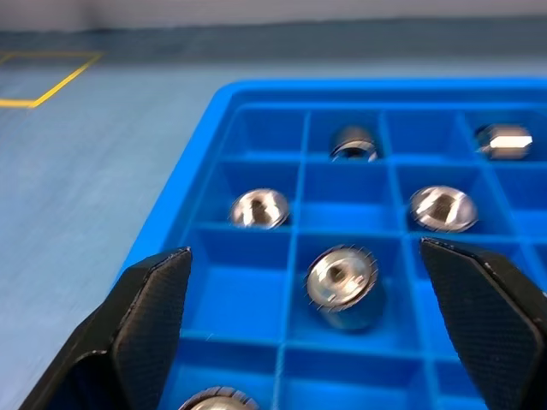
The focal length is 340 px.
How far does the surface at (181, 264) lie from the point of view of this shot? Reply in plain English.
It's 9.4 cm away.

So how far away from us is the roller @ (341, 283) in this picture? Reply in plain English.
16.8 cm or so.

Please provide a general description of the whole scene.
A blue compartmented container holds several shiny cylindrical metal parts, each resting in a separate compartment. Two dark gripper fingers extend into view from the lower left and right. The container sits on a grey-blue surface that bears a yellow marking.

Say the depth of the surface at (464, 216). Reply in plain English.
It's 19.8 cm away.

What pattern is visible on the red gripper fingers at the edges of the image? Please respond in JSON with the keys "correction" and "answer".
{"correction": "The gripper fingers are black, not red.", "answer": "Their inner surfaces have a fine, textured pattern."}

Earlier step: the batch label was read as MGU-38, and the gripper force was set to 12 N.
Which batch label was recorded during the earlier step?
MGU-38

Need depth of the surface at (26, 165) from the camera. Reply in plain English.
About 30.8 cm.

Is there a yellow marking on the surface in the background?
Yes, at the upper left.

